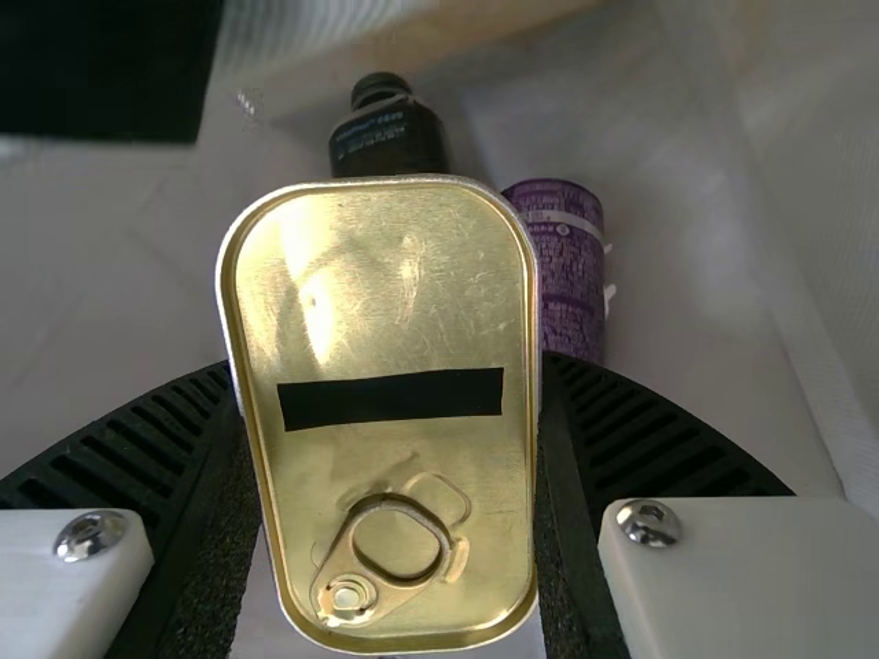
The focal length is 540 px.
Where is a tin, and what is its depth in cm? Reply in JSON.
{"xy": [383, 301], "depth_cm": 9.5}
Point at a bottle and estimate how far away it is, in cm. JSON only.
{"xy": [386, 142], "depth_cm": 28.0}
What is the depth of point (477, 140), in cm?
34.5
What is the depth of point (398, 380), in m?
0.099
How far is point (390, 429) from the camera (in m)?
0.101
